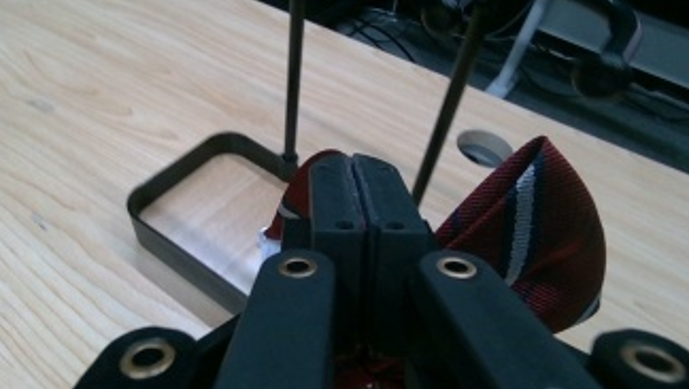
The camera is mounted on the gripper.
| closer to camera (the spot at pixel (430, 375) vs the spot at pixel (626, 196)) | spot at pixel (430, 375) |
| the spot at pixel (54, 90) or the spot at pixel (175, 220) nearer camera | spot at pixel (175, 220) |
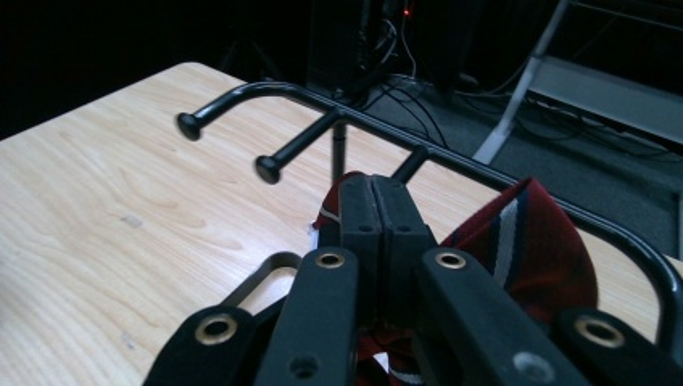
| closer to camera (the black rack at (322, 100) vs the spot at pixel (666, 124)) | black rack at (322, 100) |
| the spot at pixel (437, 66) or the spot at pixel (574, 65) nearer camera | spot at pixel (574, 65) |
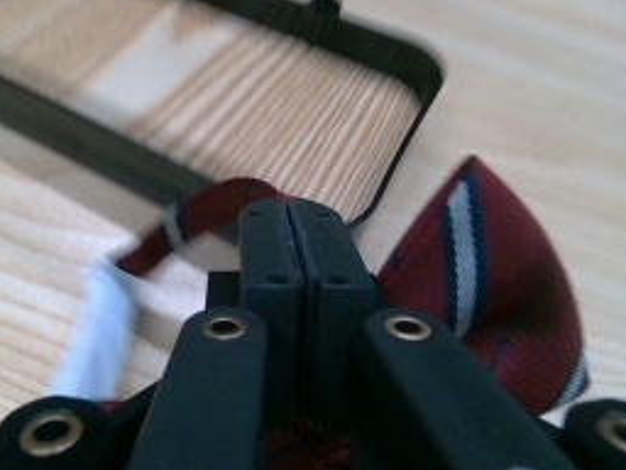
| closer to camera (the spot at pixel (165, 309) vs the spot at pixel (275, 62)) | spot at pixel (165, 309) |
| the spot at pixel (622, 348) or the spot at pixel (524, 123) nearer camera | spot at pixel (622, 348) |
